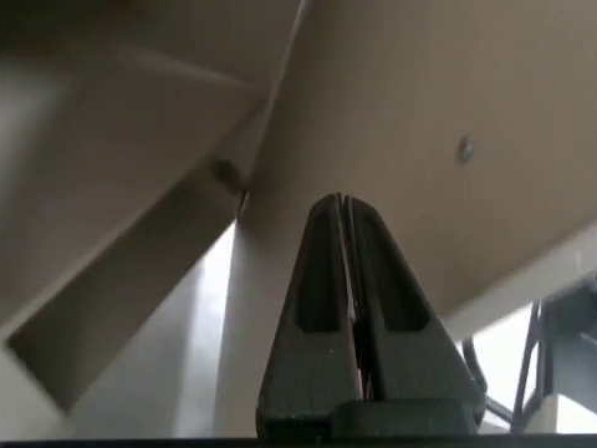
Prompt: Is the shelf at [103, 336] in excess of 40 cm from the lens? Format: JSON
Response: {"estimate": true}

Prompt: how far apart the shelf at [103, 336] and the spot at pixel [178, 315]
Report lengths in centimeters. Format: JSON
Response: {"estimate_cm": 17.6}

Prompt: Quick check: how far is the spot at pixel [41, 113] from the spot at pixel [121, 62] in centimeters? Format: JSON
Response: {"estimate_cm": 11.0}

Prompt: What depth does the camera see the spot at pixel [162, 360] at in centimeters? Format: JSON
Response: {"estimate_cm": 65.3}

